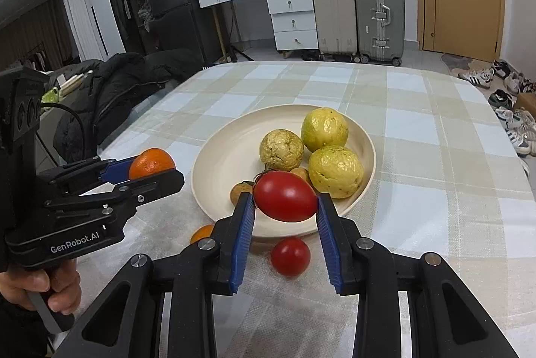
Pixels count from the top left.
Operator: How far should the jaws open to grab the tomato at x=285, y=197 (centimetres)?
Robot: 3.2 centimetres
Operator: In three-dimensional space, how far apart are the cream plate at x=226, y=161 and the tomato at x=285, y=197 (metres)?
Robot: 0.182 metres
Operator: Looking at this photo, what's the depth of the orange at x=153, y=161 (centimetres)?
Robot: 15.4 centimetres
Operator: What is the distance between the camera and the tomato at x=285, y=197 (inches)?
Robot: 4.3 inches
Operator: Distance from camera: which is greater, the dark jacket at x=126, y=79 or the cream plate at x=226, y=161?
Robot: the dark jacket
